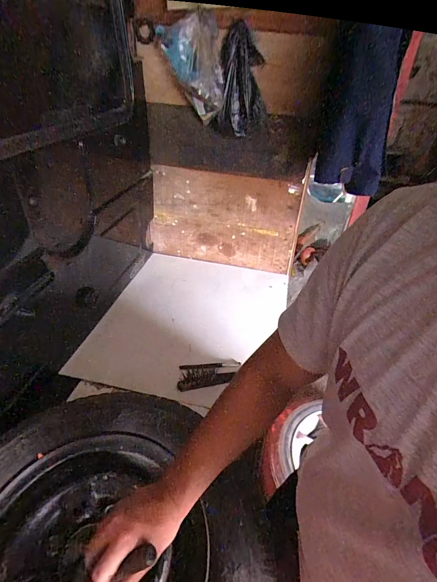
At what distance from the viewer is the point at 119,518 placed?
0.38 m

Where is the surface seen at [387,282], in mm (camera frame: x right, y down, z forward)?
(131, -6, 244)

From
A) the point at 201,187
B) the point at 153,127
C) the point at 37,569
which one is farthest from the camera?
the point at 201,187

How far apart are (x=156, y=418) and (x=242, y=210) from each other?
0.75 metres

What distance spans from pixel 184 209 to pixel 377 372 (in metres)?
1.01

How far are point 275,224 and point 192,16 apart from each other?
0.61 metres

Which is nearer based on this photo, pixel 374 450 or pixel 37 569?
pixel 374 450

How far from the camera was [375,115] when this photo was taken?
766 millimetres

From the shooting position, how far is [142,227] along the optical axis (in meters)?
1.18

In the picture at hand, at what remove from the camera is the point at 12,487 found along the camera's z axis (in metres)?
0.48

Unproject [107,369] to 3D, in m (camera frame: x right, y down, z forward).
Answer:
(-0.301, 0.213, 0.851)

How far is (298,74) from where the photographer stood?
822 millimetres

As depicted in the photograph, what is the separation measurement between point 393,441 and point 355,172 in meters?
0.80

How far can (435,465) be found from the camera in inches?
7.47

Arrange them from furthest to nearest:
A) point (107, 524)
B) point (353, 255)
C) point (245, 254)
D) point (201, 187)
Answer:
1. point (245, 254)
2. point (201, 187)
3. point (107, 524)
4. point (353, 255)

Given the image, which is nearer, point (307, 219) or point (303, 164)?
point (303, 164)

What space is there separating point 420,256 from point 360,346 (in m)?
0.08

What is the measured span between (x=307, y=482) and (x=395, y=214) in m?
0.31

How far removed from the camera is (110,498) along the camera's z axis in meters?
0.49

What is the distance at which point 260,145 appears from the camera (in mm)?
945

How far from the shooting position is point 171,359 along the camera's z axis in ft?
3.07

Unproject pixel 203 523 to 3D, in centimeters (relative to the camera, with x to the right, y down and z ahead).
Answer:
(-2.3, 34.3, 46.1)

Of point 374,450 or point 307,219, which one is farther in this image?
point 307,219
